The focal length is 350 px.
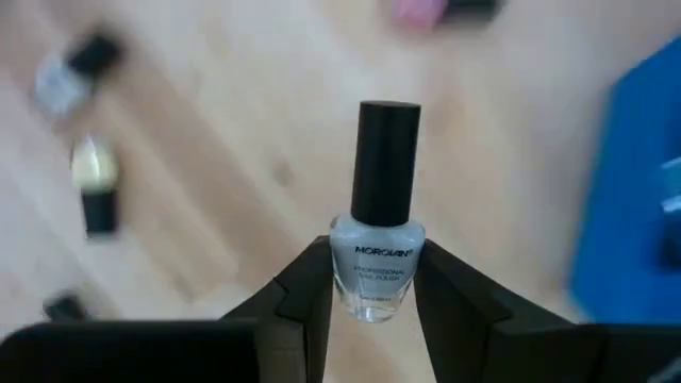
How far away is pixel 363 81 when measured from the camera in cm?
20.2

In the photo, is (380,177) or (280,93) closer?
(380,177)

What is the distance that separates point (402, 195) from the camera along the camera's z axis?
0.09 m

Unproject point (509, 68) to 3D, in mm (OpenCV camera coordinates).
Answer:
(97, -71, 195)

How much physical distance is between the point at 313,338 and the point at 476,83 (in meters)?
0.18

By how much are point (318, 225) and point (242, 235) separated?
0.161 ft

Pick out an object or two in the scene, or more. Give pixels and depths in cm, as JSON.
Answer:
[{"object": "pale blue-grey nail polish bottle", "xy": [378, 255], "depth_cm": 9.3}]

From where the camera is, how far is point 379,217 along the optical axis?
9.3 cm

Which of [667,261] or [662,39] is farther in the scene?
[662,39]

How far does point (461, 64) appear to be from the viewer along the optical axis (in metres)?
0.20

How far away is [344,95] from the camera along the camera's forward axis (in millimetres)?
203

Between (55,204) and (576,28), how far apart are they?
0.34 m

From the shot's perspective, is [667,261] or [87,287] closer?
[667,261]

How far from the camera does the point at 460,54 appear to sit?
19.6 centimetres

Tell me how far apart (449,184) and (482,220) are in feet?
0.10

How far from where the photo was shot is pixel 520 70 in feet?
0.64

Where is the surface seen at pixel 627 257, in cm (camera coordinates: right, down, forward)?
(13.0, 2.9, 15.4)

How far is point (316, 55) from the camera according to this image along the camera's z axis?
0.664ft
